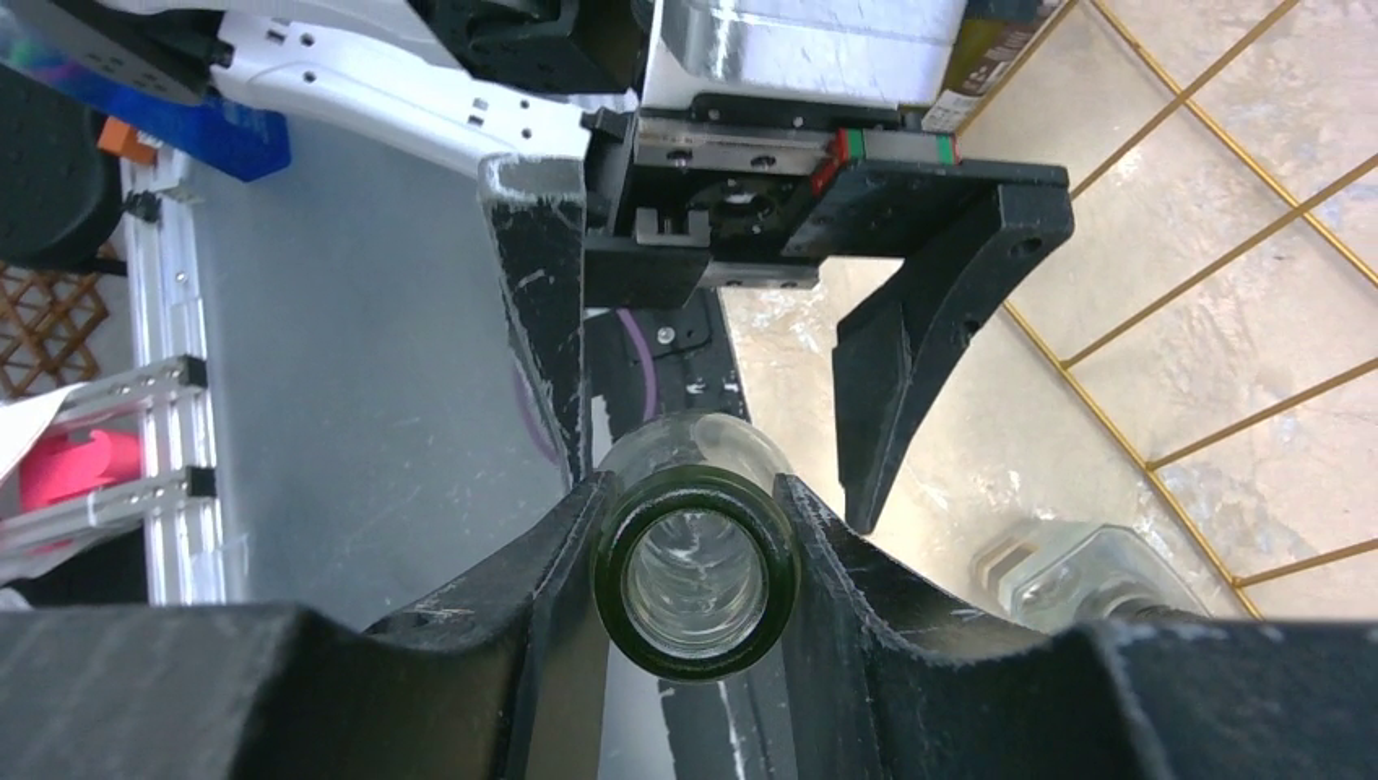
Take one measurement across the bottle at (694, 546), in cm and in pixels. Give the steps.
Physical size ≈ 2.9 cm
Edge pixels: (595, 546), (795, 546)
Apparent size = 795 - 595 = 200 px
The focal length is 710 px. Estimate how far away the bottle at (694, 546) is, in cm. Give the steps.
Distance from the camera = focal length × physical size / apparent size = 710 × 2.9 / 200 = 10.3 cm
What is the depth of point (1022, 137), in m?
0.524
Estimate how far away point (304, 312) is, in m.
0.661
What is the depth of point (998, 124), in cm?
53.0
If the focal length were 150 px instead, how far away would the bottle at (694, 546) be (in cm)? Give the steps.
Distance from the camera = focal length × physical size / apparent size = 150 × 2.9 / 200 = 2.2 cm
